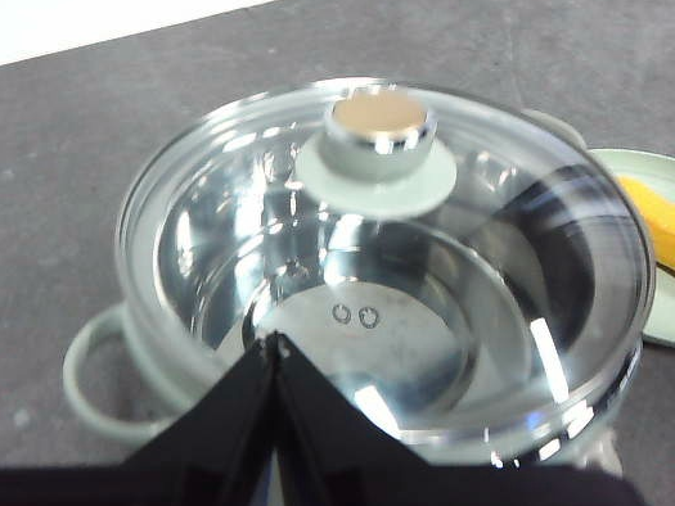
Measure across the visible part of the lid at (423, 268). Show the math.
Actual span ≈ 23.8 cm
Edges: (143, 173), (637, 341)
Apparent span = √((637 − 143)² + (341 − 173)²) = 522 px
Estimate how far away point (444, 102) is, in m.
0.343
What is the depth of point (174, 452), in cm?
8.2
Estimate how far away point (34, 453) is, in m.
0.348
